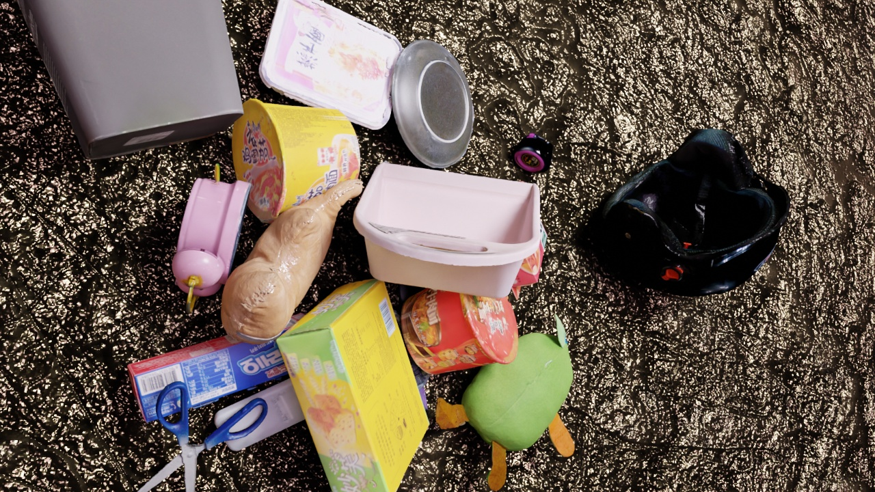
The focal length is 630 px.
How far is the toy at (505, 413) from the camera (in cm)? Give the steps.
Endpoints: (437, 424), (564, 329)
Physical size: about 22.3 cm
Size in pixels = sqrt((564 - 437)^2 + (424 - 329)^2) = 159 px
Distance from the camera = focal length * physical size / size in pixels = 630 * 22.3 / 159 = 88.4 cm
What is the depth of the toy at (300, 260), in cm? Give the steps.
Endpoints: (348, 180), (247, 343)
Physical size: about 21.4 cm
Size in pixels = sqrt((348 - 247)^2 + (343 - 180)^2) = 192 px
Distance from the camera = focal length * physical size / size in pixels = 630 * 21.4 / 192 = 70.2 cm
